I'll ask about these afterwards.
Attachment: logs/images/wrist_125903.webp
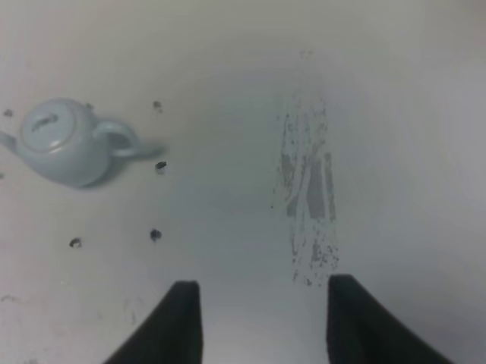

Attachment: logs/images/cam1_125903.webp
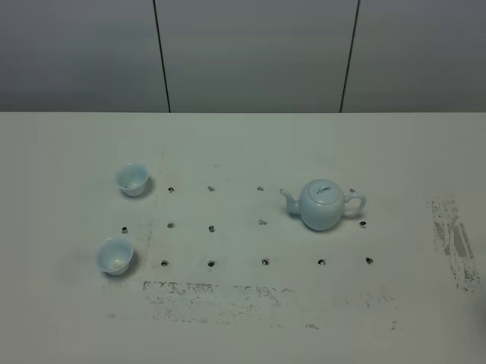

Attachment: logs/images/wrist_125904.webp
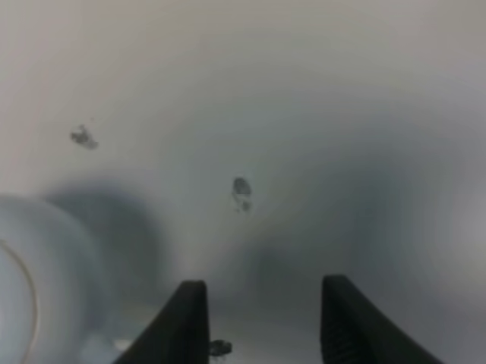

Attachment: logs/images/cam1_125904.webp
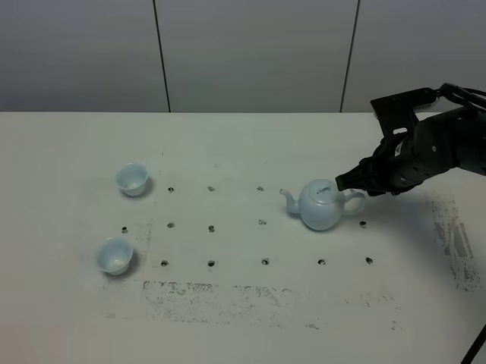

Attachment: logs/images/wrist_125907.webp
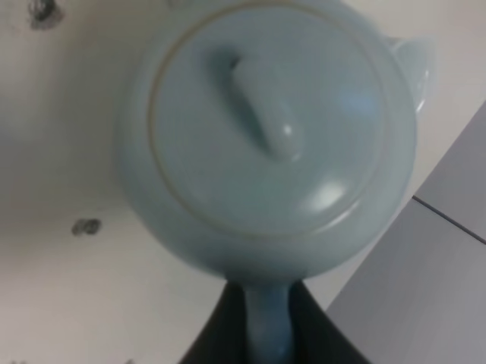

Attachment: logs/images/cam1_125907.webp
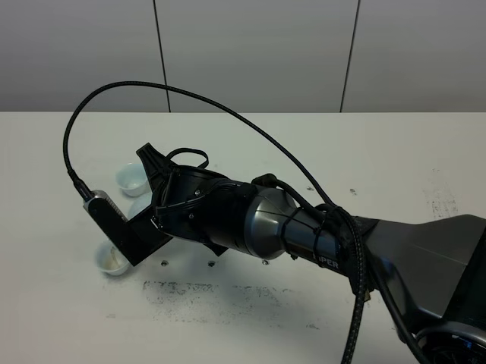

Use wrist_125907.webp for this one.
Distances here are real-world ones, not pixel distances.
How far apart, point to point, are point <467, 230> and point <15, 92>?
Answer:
I get 45.6 centimeters.
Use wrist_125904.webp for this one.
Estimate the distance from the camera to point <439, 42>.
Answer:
Around 21.7 centimeters.
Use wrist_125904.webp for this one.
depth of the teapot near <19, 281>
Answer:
11.9 centimeters from the camera.
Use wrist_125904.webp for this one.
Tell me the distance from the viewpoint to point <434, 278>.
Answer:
About 20.0 centimeters from the camera.
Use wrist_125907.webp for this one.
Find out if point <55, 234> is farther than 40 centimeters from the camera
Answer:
Nope
